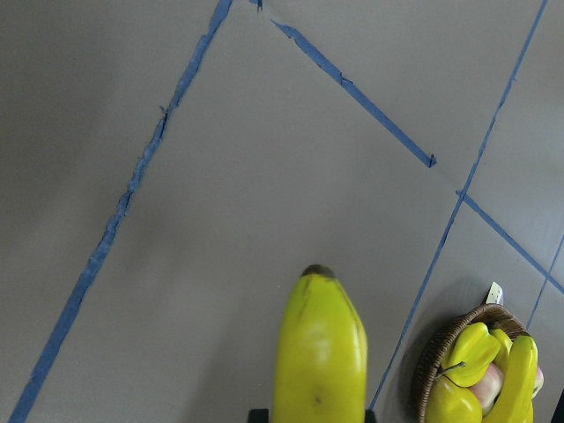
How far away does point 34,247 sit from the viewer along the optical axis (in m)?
0.255

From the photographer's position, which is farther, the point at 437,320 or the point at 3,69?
the point at 437,320

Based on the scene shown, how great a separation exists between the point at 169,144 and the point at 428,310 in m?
0.418

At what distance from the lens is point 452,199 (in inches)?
20.80

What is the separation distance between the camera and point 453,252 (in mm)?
556

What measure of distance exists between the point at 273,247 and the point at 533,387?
448 millimetres

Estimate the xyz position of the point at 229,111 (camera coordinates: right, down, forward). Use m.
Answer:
(-0.041, -0.079, 0.315)

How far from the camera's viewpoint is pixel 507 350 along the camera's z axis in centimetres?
59.0

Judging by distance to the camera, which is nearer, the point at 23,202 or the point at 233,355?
the point at 23,202

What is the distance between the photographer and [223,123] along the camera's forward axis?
0.314 meters

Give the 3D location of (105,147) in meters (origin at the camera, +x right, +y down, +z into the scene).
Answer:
(-0.115, -0.043, 0.267)

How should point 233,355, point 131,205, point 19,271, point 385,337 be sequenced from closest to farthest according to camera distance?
1. point 19,271
2. point 131,205
3. point 233,355
4. point 385,337

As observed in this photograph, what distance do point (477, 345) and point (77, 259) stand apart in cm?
48.8

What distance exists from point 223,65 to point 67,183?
137 mm

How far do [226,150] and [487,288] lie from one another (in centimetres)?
51.6

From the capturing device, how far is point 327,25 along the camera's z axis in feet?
1.156

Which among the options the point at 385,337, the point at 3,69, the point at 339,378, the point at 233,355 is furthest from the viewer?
the point at 385,337

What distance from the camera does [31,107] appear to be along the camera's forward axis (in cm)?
23.8

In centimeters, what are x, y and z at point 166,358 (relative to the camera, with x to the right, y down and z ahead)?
(-9.2, 11.6, 32.8)

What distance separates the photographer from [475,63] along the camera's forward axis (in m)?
0.495

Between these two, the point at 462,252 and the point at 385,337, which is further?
the point at 462,252

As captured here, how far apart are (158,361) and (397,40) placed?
36.9 cm

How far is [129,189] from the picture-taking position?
0.282m
